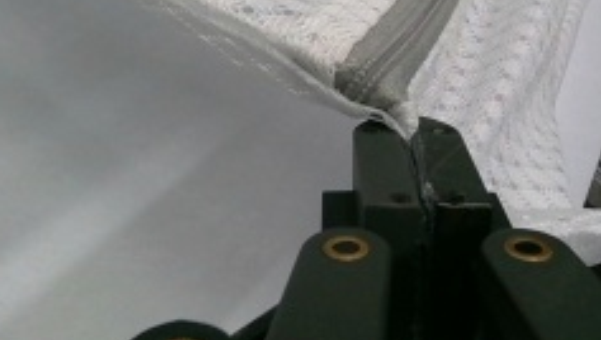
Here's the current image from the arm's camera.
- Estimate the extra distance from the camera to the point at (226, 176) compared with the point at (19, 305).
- 0.031m
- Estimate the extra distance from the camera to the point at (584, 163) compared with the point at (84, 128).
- 0.055m
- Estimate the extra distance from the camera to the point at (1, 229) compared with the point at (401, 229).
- 0.045m
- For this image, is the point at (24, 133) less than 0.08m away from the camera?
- No
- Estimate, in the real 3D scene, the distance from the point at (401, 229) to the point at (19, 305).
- 0.085m
